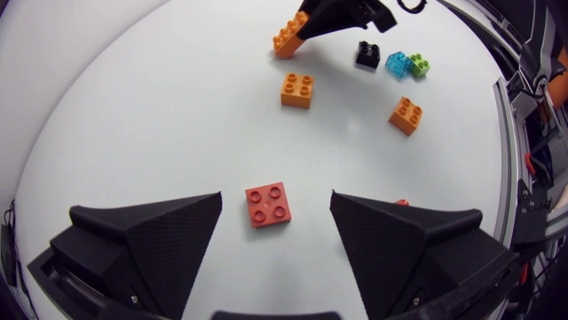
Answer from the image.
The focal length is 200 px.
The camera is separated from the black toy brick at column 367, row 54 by 22.9cm.
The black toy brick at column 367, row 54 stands 2.3cm high.
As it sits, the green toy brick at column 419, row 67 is 2.3cm tall.
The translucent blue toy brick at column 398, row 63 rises 2.0cm from the table.
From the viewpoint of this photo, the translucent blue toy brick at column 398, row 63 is 22.3cm away.
